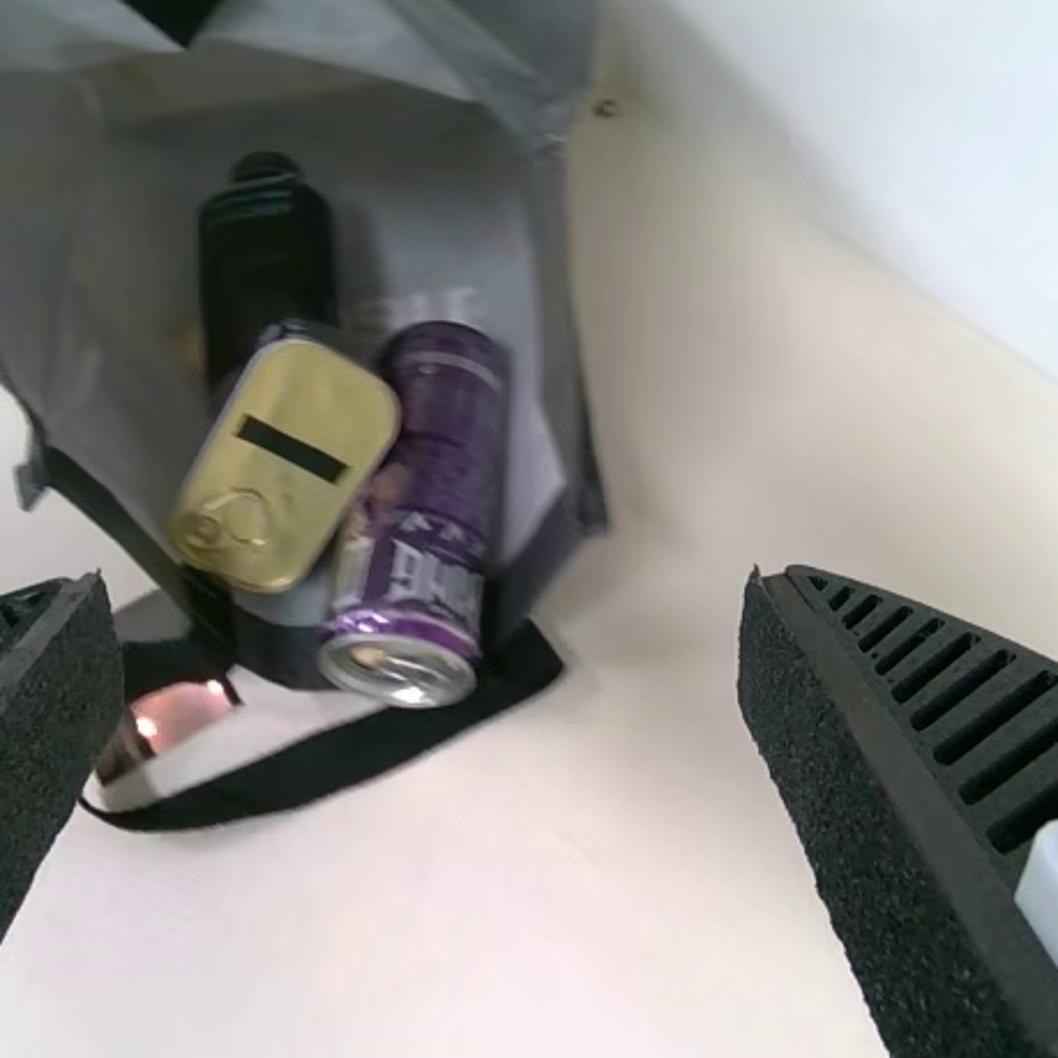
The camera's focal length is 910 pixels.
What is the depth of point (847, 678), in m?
0.09
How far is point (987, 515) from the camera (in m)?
0.38
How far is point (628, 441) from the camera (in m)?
0.41
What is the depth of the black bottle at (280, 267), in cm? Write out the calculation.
Physical span ≈ 6.1 cm
Endpoints: (200, 271), (336, 265)
Span in pixels = sqrt((336 - 200)^2 + (271 - 265)^2) = 136 px
Depth = focal length * physical span / span in pixels = 910 * 6.1 / 136 = 40.8 cm
